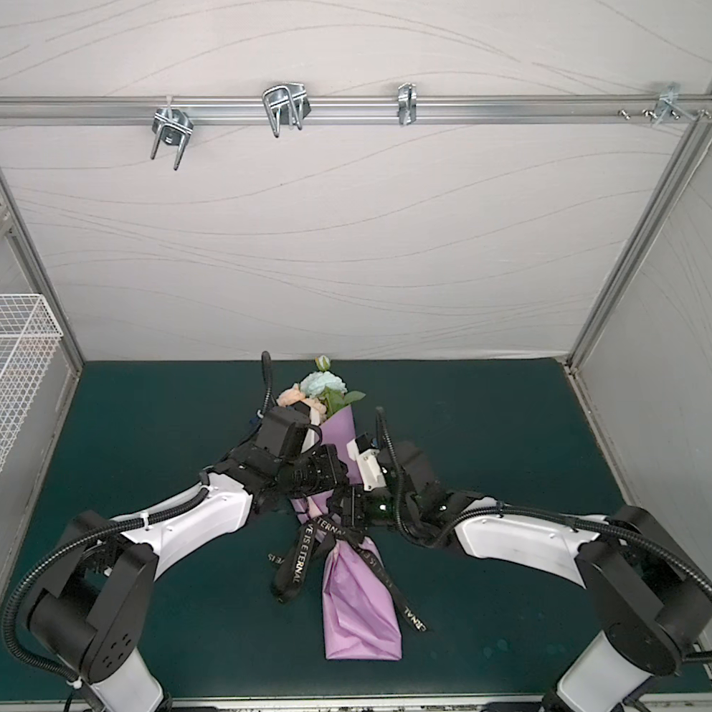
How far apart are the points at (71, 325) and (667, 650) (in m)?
1.19
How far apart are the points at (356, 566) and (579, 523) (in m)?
0.42
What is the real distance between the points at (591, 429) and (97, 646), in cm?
107.4
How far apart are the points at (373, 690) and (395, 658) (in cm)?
5.7
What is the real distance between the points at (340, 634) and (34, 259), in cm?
89.6
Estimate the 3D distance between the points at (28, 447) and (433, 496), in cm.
83.0
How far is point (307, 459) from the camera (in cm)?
79.9
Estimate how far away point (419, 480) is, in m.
0.71
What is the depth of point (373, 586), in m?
0.86
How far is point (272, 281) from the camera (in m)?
1.10
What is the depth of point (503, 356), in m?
1.29
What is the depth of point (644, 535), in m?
0.50
